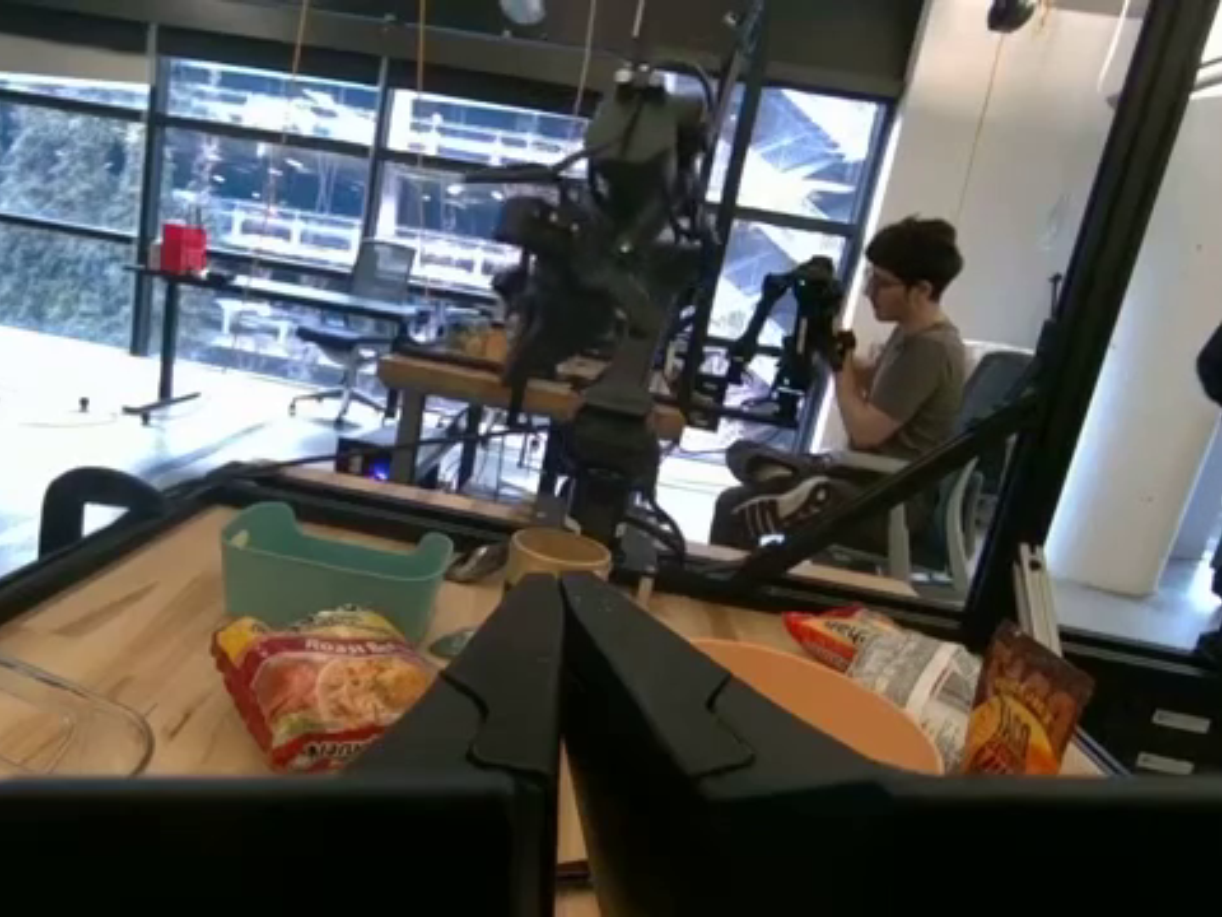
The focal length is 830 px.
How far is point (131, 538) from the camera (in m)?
0.652
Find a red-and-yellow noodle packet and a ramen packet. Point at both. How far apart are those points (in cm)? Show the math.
Red-and-yellow noodle packet: pixel (1032, 696), depth ≈ 41.1 cm
Ramen packet: pixel (324, 676), depth ≈ 42.1 cm
Gap in the image plane ≈ 35.7 cm
Depth gap = 42.1 − 41.1 = 1.0 cm
Distance = √(gap in the image plane² + depth gap²) = √(35.7² + 1.0²) = 35.7 cm
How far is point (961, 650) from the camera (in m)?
0.541
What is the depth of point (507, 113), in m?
4.073
